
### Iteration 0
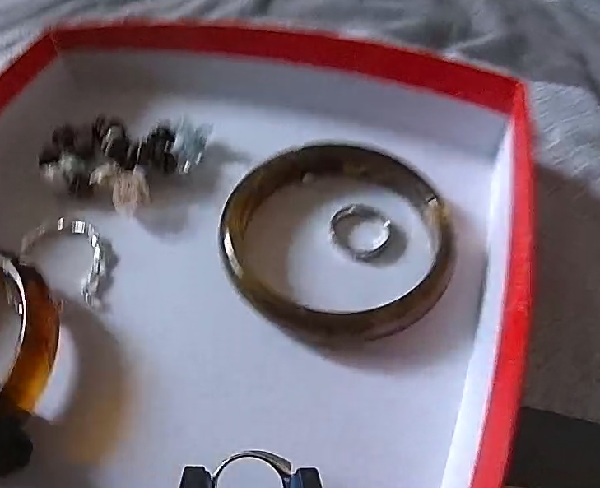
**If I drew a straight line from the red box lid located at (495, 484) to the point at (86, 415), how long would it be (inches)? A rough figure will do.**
4 inches

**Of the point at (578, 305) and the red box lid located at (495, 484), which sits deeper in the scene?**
the point at (578, 305)

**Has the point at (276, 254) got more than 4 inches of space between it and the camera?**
yep


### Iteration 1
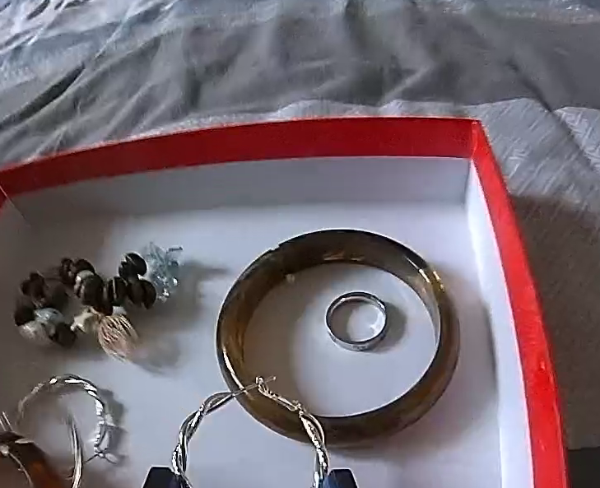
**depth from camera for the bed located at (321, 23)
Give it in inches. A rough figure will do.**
14 inches

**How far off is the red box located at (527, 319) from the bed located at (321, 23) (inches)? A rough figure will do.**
12 inches

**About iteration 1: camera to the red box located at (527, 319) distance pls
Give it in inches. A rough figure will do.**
5 inches


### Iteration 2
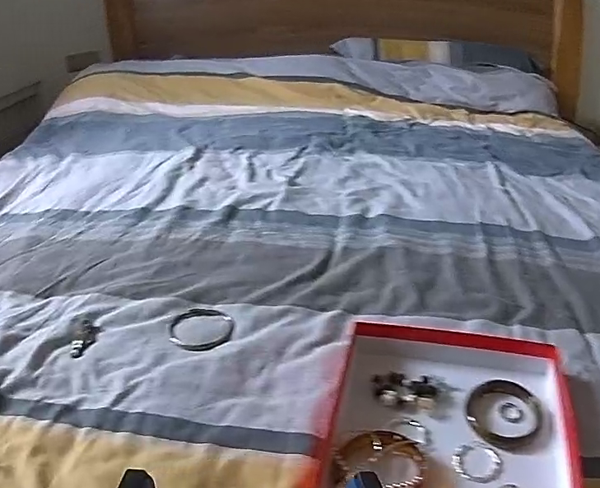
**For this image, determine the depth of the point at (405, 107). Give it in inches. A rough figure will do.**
58 inches

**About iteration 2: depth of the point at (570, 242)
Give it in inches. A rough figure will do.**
28 inches


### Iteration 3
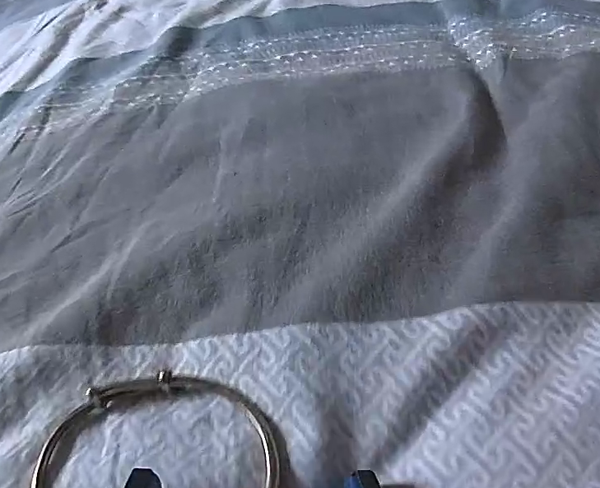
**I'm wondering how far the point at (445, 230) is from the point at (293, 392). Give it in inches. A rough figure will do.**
3 inches

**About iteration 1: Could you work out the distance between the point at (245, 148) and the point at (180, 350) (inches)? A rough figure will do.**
3 inches

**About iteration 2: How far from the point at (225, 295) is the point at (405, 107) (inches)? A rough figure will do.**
43 inches

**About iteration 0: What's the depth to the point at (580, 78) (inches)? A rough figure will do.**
10 inches

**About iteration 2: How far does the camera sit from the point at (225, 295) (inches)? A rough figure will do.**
23 inches

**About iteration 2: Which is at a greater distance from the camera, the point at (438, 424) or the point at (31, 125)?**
the point at (31, 125)

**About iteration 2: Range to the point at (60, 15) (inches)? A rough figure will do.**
77 inches

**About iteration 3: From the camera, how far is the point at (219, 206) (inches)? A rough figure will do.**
7 inches

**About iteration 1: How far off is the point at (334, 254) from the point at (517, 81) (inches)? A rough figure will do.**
7 inches

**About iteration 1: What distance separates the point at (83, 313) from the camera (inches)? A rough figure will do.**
7 inches

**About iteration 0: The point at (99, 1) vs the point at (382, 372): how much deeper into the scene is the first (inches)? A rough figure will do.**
7 inches

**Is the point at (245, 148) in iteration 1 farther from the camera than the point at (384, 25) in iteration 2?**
nope

